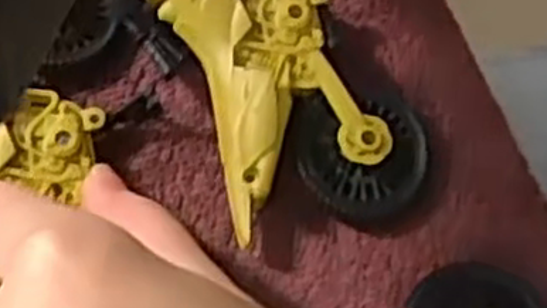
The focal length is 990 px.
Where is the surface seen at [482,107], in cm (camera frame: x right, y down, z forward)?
(6.1, -1.4, 29.1)

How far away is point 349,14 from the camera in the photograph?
11.75 inches

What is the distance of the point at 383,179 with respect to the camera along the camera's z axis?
0.271m

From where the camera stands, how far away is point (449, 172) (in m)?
0.277

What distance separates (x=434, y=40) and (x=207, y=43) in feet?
0.233

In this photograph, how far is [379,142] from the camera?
0.266m

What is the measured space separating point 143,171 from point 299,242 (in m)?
0.048

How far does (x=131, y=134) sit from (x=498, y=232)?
0.105m

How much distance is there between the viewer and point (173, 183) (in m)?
0.276

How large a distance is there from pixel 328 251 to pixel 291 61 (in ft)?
0.175

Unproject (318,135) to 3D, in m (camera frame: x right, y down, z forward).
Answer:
(0.012, -0.005, 0.276)

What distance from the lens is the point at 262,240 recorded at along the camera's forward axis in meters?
0.270

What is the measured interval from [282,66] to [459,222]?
6.5 centimetres

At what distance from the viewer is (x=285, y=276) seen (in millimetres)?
268

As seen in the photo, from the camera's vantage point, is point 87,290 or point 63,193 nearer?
point 87,290

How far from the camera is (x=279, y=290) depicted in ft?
0.875

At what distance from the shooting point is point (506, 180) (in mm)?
279

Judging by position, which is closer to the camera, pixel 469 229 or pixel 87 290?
pixel 87 290

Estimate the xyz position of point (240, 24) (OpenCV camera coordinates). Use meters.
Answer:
(-0.009, -0.036, 0.274)
